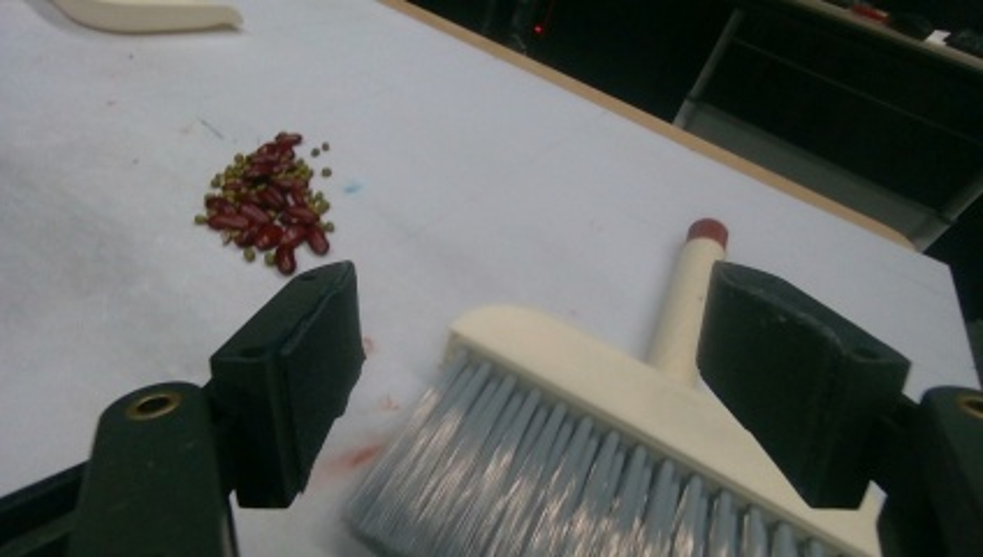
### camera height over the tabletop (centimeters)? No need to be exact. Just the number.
15

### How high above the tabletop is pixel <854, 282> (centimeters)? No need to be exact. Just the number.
0

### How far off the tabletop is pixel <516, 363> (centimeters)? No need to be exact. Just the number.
2

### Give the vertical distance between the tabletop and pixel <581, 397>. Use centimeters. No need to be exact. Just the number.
2

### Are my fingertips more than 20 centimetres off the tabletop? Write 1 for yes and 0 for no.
0.

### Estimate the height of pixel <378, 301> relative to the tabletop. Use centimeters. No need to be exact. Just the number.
0

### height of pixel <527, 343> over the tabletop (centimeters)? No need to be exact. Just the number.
2

